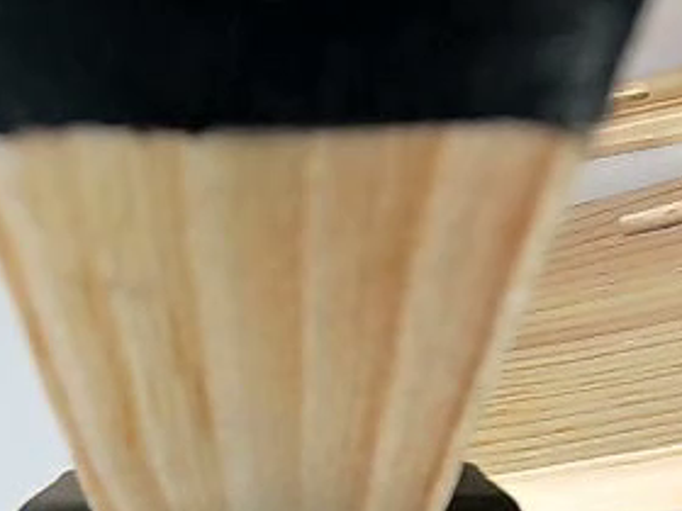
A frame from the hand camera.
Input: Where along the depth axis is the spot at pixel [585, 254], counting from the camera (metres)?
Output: Around 0.303 metres
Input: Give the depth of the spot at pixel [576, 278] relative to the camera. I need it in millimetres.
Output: Around 293 millimetres
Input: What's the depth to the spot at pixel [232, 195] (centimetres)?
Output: Around 4.0 centimetres
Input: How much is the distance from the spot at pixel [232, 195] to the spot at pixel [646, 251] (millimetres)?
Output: Around 279 millimetres
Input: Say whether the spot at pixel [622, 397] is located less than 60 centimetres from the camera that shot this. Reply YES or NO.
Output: YES
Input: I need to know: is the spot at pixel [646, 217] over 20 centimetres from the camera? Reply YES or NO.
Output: YES
